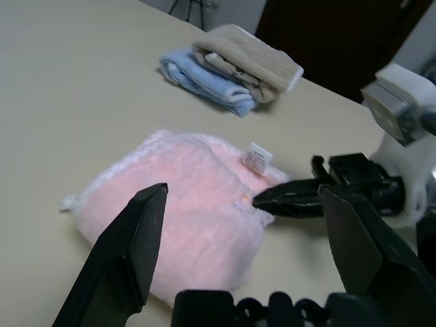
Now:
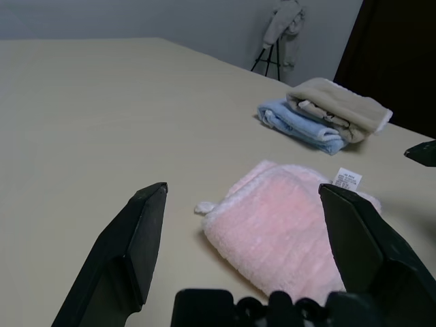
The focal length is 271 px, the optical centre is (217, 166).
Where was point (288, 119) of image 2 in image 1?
[193, 75]
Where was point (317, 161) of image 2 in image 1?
[225, 126]
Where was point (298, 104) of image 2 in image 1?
[205, 57]
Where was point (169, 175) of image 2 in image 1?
[28, 157]
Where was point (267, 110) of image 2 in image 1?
[170, 63]
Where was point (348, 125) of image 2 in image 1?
[258, 83]
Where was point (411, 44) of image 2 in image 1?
out of view
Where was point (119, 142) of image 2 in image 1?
out of view
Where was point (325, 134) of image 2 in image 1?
[233, 94]
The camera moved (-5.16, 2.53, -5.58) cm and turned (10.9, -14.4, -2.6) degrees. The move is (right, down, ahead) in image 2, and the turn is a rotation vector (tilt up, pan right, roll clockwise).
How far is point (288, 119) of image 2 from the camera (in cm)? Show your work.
In image 1: (193, 75)
Lens distortion: small
Without the rotation = (193, 75) rotated by (-10.9, 14.4, 2.6) degrees = (264, 130)
Parallax in x = 264 - 288 = -24 px
Pixels from centre = 264 - 217 = 47 px
Depth = (focal length * move right - pixels from centre * move ahead) / parallax = (271 * (-5.16) - 47 * (-5.58)) / (-24) = (-1398.36 - (-262.26)) / (-24) = -1136.1 / (-24) = 47.3 cm
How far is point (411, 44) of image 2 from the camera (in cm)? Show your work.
In image 1: out of view, so can't triangulate
Depth by eye: about 158.6 cm
